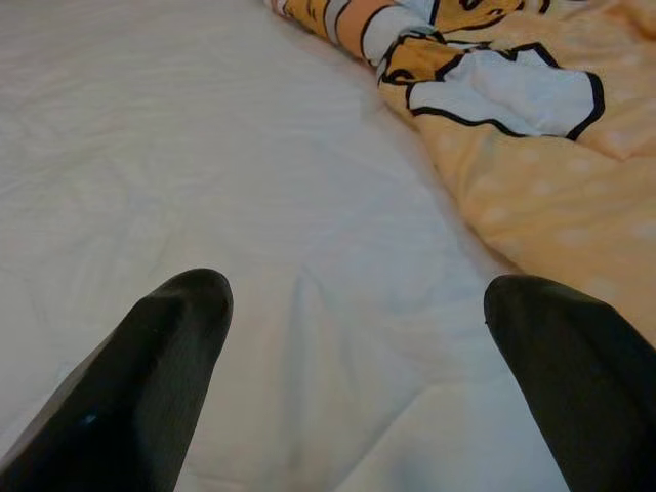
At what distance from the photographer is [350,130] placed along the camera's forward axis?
330 mm

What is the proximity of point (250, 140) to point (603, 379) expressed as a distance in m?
0.325

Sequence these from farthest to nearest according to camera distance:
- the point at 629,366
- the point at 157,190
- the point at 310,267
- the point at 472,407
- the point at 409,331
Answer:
1. the point at 157,190
2. the point at 310,267
3. the point at 409,331
4. the point at 472,407
5. the point at 629,366

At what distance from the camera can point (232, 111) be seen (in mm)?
395

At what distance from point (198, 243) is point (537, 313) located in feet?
0.746

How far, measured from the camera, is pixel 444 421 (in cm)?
18.1

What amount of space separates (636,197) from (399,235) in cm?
11.8

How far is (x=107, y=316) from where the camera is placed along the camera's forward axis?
9.51 inches

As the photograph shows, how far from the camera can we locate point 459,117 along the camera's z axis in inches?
10.84

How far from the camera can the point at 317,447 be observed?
7.44 inches

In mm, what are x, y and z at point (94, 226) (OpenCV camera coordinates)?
(-173, -15, 302)

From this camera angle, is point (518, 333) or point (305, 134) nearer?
point (518, 333)

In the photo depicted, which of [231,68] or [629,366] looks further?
[231,68]

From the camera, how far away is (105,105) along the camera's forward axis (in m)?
0.460

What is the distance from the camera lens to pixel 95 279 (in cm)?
26.3

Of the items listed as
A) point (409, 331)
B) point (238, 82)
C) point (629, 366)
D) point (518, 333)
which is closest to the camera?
point (629, 366)

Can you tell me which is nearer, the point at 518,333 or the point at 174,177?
the point at 518,333

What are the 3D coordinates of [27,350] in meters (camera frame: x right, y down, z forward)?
(-0.174, 0.059, 0.236)

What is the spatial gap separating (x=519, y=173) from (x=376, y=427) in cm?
15.5

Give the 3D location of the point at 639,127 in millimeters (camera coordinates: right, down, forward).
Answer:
(173, -67, 237)

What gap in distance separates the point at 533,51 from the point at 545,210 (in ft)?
0.550

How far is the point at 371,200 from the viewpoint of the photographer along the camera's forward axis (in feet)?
0.875

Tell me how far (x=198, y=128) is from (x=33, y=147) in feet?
0.576
